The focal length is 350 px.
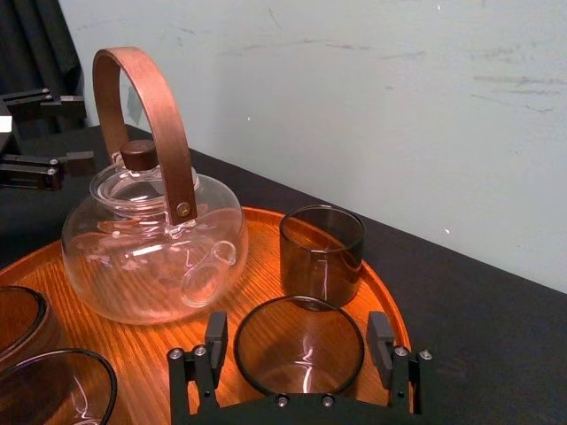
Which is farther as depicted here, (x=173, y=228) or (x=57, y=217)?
(x=57, y=217)

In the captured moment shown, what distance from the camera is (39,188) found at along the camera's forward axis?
0.845 ft

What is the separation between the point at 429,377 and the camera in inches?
5.59

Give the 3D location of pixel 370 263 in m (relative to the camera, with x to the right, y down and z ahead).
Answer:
(0.083, 0.044, 0.340)

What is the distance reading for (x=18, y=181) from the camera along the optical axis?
254mm

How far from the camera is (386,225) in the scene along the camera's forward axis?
1.320 feet

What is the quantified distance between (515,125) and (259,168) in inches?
13.38

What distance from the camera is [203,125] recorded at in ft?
1.94

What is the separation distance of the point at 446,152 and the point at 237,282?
233 millimetres

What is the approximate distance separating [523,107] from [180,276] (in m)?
0.30

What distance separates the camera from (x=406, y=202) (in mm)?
384

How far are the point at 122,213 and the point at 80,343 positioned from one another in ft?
0.33

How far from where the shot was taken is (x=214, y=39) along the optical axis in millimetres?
494

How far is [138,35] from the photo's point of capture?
2.045 ft

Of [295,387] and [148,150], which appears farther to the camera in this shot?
[148,150]

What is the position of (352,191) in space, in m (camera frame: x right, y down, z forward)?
(0.082, -0.032, 0.430)

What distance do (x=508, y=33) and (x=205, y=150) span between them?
46.8cm

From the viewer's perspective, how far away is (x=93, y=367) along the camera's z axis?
0.574 feet

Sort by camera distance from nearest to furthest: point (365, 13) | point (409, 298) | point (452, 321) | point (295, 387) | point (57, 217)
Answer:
point (295, 387) < point (452, 321) < point (409, 298) < point (365, 13) < point (57, 217)

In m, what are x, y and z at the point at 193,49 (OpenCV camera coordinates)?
(-0.141, -0.260, 0.534)

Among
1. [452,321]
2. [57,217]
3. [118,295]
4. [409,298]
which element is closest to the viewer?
[118,295]

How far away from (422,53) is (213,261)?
26.2 centimetres
